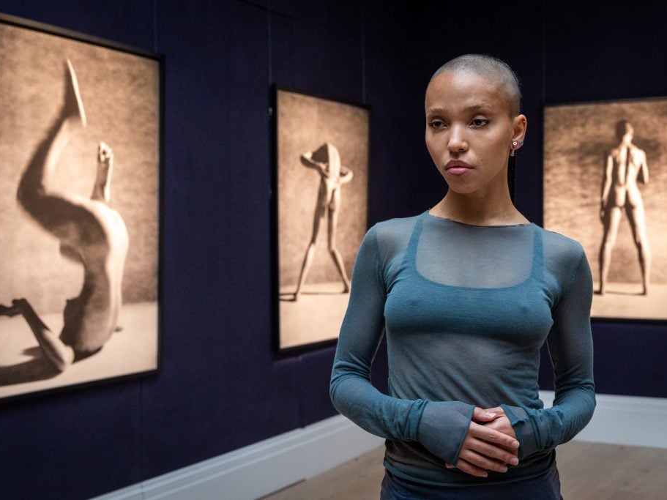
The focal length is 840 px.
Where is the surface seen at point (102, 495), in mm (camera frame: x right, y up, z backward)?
(-1194, -1270, -4380)

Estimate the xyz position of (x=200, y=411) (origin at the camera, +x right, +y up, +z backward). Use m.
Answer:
(-0.79, -0.96, -5.03)

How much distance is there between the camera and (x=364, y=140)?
21.5 feet

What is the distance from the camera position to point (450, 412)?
57.7 inches

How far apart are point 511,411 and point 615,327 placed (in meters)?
5.79

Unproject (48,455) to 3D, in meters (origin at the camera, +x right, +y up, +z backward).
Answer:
(-1.37, -0.99, -4.07)

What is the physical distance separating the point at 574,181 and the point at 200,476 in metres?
3.92

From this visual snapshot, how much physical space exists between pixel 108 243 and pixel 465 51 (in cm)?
428

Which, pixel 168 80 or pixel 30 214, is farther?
pixel 168 80

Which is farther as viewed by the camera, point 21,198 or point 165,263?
point 165,263

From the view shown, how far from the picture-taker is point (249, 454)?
17.7 ft

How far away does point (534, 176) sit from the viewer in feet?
23.6

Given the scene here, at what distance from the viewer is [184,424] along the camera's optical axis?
4914 mm

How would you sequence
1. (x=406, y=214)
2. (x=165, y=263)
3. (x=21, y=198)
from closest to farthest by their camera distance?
(x=21, y=198)
(x=165, y=263)
(x=406, y=214)

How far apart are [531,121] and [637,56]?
98cm

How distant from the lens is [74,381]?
4.14 meters

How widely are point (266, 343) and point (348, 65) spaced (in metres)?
2.27

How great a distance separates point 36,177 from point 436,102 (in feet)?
9.24

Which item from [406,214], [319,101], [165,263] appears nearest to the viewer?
[165,263]

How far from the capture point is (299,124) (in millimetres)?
5770

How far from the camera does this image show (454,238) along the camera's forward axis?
1617 mm

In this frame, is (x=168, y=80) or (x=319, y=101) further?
(x=319, y=101)

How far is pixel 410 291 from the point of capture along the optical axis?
155cm
